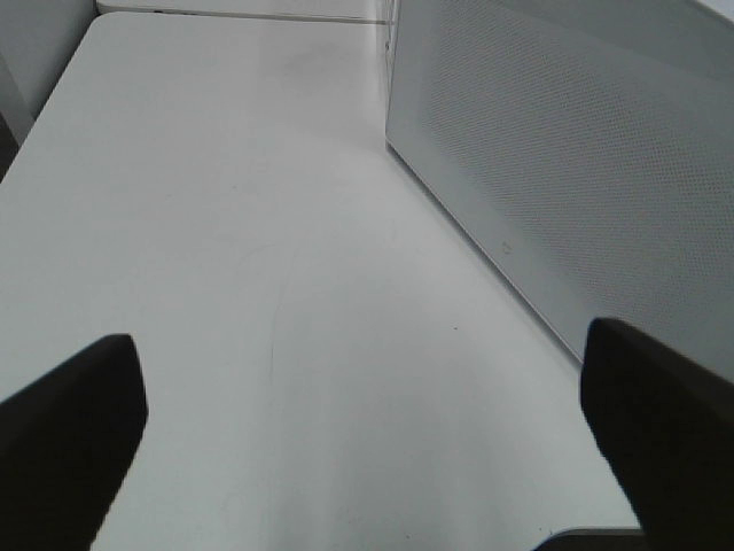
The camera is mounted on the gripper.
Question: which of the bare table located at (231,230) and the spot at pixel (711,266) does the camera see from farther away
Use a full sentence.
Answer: Looking at the bare table located at (231,230) and the spot at pixel (711,266), the one further back is the bare table located at (231,230).

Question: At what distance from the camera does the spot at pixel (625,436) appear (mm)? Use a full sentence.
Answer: The spot at pixel (625,436) appears at a camera distance of 107mm.

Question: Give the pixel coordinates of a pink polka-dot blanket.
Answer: The camera can't see the pink polka-dot blanket from here.

